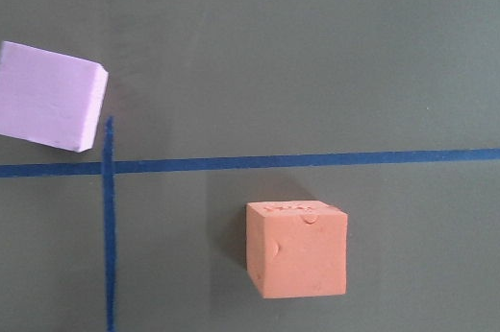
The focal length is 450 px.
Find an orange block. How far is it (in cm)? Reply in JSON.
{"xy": [295, 237], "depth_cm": 32.1}
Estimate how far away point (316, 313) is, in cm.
41.1
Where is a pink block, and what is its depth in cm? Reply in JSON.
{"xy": [47, 94], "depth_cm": 31.5}
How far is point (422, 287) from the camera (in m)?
0.417
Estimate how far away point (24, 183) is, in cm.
38.2
